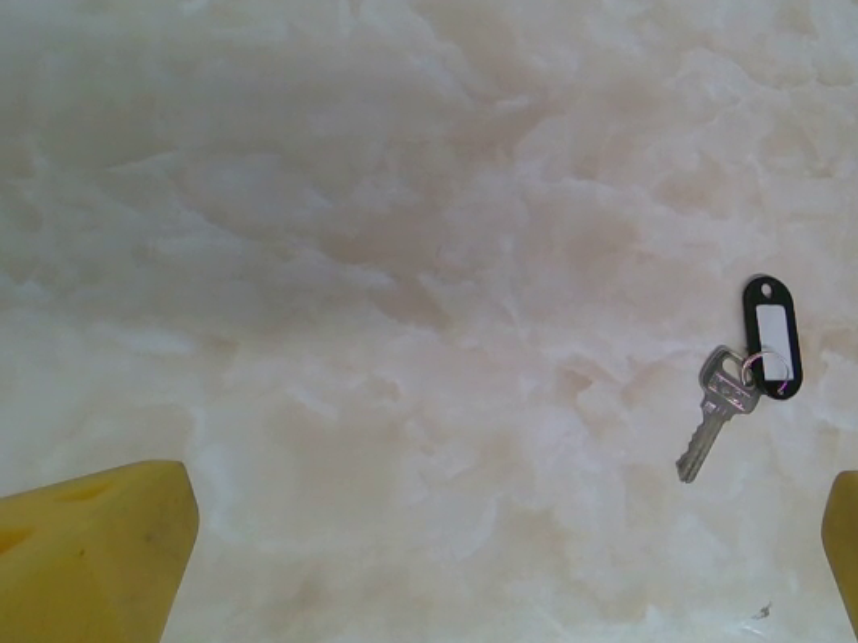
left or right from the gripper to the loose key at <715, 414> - right
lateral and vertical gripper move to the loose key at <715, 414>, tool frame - 7.8 centimetres right, 8.4 centimetres down
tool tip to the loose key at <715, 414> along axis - 12.2 centimetres
